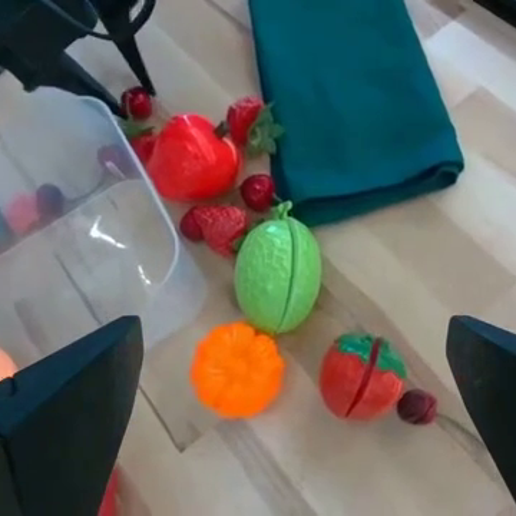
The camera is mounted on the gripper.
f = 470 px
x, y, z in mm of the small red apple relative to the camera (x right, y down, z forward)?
(48, 59, 234)
